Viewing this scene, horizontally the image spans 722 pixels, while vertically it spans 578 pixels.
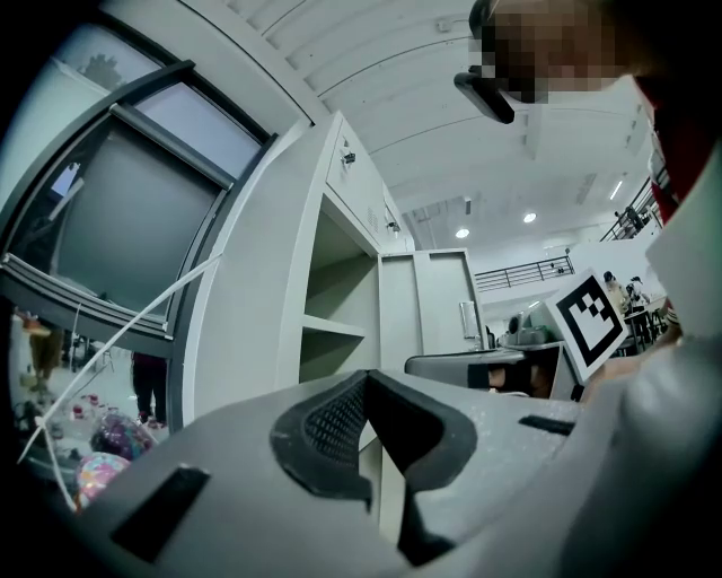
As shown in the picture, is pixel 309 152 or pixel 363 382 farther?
pixel 309 152

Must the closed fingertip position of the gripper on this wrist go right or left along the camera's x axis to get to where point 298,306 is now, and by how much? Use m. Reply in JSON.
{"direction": "left", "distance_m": 0.086}

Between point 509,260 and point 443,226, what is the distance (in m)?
3.153

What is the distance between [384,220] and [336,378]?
0.595 metres

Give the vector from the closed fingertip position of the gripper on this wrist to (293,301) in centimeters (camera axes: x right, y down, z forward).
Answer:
(-9.0, -3.6, 8.4)

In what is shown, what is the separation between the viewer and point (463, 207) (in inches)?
163.85

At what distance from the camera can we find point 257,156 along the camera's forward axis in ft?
2.922

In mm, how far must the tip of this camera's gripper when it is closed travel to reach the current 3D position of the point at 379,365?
319

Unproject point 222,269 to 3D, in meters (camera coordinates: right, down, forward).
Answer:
(-0.379, -0.049, 0.385)

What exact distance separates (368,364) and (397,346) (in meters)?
0.089

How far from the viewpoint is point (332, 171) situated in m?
0.325

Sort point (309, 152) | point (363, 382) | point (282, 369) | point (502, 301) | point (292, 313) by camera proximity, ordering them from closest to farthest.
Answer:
point (363, 382), point (282, 369), point (292, 313), point (309, 152), point (502, 301)

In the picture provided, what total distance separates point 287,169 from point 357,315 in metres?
0.449

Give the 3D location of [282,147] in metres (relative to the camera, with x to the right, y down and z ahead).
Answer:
(-0.469, -0.824, 0.778)

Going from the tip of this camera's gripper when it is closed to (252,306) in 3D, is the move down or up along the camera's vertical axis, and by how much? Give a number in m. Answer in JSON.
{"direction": "up", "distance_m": 0.025}

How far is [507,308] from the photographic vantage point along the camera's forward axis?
5.337 metres

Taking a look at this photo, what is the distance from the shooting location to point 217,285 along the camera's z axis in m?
0.373

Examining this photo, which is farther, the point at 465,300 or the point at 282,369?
the point at 465,300

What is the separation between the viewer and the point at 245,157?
885mm

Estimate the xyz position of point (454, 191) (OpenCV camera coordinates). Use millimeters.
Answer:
(1056, -1109, 1673)

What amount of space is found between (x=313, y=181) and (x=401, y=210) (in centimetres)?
199.8

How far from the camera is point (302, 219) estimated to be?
0.750ft

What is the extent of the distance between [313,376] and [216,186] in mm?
1062

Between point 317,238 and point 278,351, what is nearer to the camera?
point 278,351

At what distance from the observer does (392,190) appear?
6.361ft

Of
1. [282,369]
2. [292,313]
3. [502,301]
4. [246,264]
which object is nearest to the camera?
[282,369]

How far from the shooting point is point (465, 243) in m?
5.437
